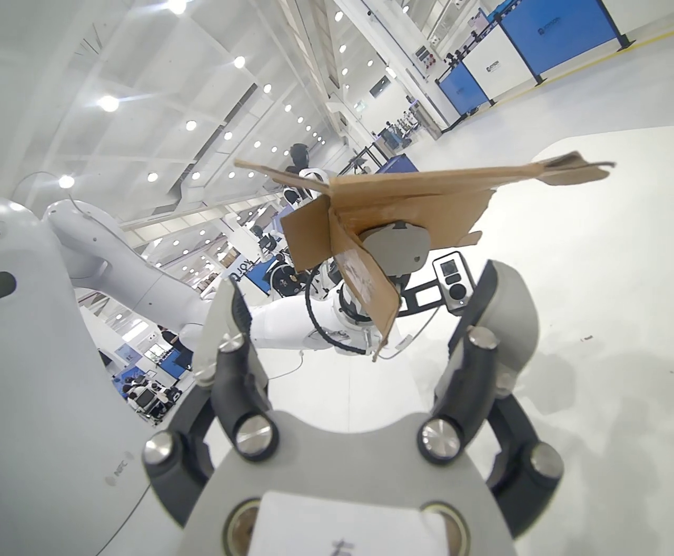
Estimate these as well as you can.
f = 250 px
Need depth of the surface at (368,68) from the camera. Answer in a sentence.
The camera is separated from the surface at (368,68) by 6.2 m.
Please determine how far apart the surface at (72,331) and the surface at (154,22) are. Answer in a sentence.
The distance of the surface at (72,331) from the surface at (154,22) is about 5.3 m.
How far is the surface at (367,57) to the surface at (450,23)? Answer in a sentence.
Measured in 3D, the distance from the surface at (367,57) to the surface at (450,23) is 2.1 m.
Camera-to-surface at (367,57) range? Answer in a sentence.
From where the picture was taken, the surface at (367,57) is about 6.1 m away.
